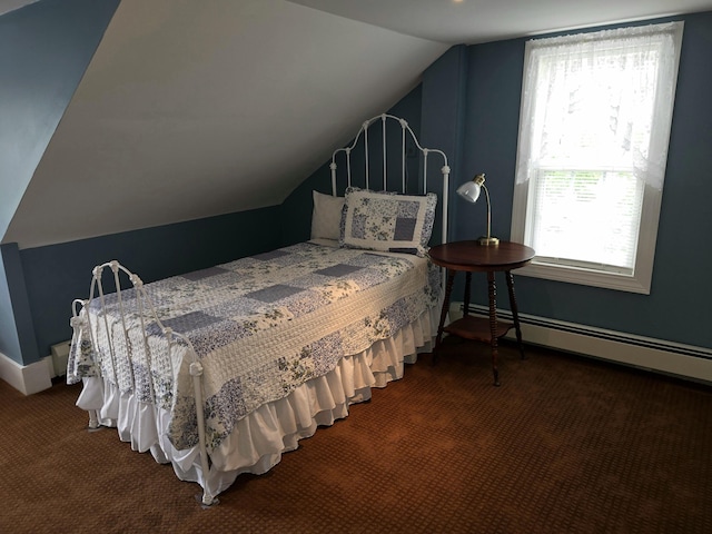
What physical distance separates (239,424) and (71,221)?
1637 millimetres

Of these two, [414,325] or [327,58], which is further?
[414,325]

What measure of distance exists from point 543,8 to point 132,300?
2361 mm

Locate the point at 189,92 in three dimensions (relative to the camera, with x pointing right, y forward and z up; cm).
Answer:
(-77, 241, 81)

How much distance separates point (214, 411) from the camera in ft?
6.66

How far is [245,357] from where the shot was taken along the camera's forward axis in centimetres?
217

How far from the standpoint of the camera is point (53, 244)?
9.91 ft

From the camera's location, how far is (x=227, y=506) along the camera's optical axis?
2.08m

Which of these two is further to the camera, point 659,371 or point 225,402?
point 659,371

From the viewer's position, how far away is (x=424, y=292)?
330 cm

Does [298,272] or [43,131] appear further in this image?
[298,272]

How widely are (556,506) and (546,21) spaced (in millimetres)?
2336

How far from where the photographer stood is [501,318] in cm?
354

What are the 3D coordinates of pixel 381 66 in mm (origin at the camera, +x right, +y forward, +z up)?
(149, 3082, 1196)

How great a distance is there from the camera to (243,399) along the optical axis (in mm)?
2143

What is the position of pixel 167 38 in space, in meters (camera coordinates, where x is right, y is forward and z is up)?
(-0.73, 1.99, 0.88)

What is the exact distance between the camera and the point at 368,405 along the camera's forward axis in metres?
2.81

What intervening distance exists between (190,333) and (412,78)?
2.29m

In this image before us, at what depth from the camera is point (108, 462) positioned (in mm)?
2371

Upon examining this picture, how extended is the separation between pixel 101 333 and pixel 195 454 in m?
0.76

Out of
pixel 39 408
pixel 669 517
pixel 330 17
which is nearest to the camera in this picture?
pixel 669 517

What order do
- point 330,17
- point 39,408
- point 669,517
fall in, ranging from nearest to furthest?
point 669,517, point 330,17, point 39,408

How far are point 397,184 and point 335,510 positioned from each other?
2398mm
